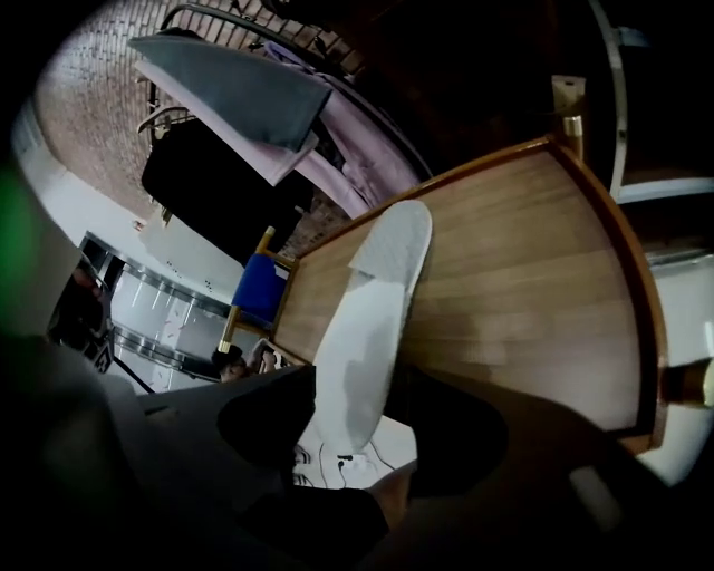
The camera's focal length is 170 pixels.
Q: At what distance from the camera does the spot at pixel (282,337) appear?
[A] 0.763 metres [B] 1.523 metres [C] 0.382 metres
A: [C] 0.382 metres
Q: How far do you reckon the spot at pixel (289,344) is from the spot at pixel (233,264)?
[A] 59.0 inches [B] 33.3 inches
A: [A] 59.0 inches
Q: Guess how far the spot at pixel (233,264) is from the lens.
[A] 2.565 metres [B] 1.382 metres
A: [B] 1.382 metres
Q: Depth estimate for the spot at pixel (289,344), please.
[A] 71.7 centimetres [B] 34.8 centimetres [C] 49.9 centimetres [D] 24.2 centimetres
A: [B] 34.8 centimetres
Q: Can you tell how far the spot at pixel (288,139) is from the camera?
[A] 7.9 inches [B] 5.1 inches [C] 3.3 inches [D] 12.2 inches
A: [A] 7.9 inches
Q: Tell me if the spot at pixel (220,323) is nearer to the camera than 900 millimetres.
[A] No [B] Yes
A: [A] No
